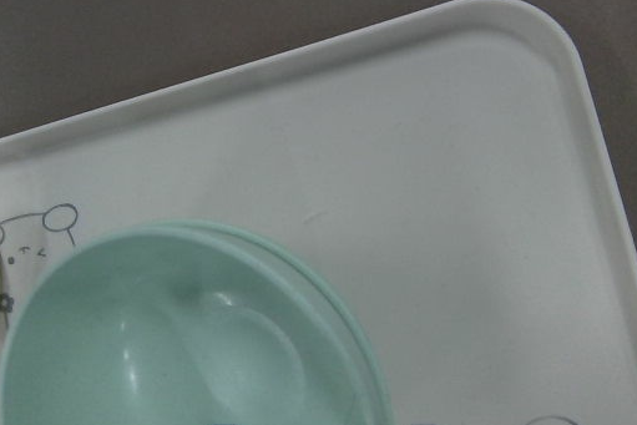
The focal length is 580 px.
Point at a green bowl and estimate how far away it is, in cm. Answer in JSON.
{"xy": [178, 328], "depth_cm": 22.7}
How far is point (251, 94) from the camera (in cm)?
24.4
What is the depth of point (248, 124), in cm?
24.4
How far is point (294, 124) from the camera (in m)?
0.239
